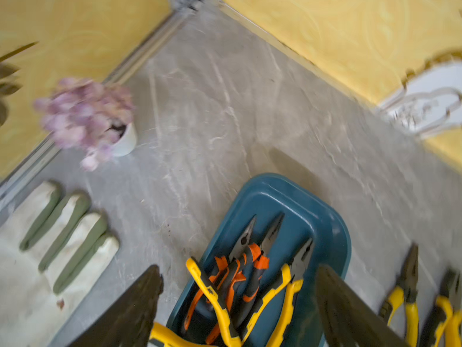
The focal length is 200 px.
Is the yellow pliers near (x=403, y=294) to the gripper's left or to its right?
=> Going by the photo, right.
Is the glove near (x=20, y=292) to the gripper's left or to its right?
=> Going by the photo, left.
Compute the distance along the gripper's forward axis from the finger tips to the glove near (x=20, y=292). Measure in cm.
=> I'd say 8.9 cm.
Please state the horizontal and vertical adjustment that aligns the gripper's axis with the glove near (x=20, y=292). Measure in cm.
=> You'd move 26.7 cm left and 15.5 cm down.
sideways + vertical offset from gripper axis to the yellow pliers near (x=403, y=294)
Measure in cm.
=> Shift 25.9 cm right and 21.7 cm down.
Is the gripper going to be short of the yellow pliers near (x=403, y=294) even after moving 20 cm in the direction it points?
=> no
